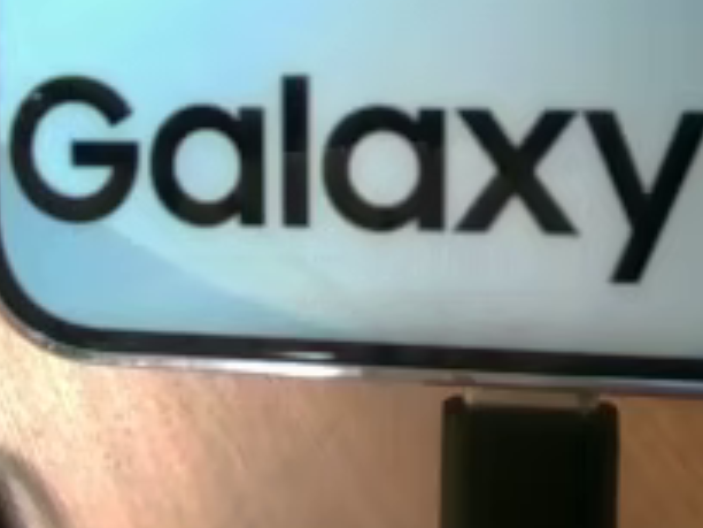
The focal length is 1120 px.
Prompt: Could you estimate how far the surface at column 143, row 215 is from the camera, in centimetres? Number only.
Response: 6.8

Prompt: For the log: distance between the surface at column 460, row 201 and the surface at column 49, row 391, in centimetres? Number only.
Response: 48.3

Prompt: Work out whether the surface at column 22, row 194 or the surface at column 49, row 391 is the more distant one.
Response: surface at column 49, row 391

